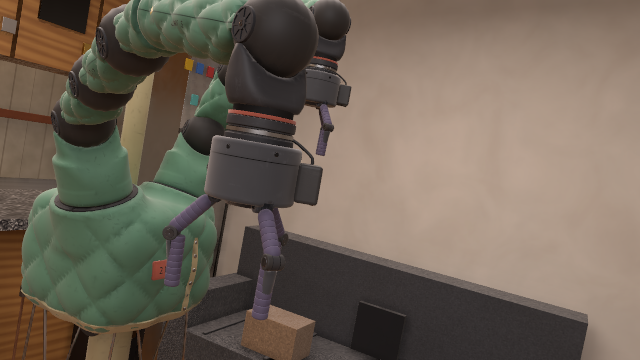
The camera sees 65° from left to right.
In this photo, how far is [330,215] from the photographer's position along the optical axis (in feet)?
9.787

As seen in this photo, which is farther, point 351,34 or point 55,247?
point 351,34

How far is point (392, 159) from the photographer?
2819mm

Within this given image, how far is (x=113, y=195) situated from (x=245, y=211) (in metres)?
2.248

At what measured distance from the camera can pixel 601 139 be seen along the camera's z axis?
235.0cm

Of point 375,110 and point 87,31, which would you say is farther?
point 375,110

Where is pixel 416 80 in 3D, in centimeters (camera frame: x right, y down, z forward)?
(53.5, -55.1, 277.4)

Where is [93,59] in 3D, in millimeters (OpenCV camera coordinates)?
(-337, -180, 746)

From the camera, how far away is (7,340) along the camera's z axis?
2.380 meters

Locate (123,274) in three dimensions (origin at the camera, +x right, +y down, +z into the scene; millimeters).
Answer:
(-400, 192, 1019)

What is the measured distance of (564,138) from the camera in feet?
7.948

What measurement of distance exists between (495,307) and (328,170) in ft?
3.985

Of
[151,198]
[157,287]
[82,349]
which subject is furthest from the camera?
[82,349]

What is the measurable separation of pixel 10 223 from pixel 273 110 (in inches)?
85.23

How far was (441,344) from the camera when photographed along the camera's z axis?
7.891ft

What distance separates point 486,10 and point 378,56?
621 millimetres

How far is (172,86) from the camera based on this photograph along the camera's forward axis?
2867 millimetres

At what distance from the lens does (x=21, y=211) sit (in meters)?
2.338

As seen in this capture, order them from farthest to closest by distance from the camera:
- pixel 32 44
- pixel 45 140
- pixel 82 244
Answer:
pixel 45 140, pixel 32 44, pixel 82 244

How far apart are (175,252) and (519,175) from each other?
2344mm

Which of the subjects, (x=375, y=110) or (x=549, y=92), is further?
(x=375, y=110)

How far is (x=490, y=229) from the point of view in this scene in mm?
2562

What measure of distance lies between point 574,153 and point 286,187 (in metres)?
2.328
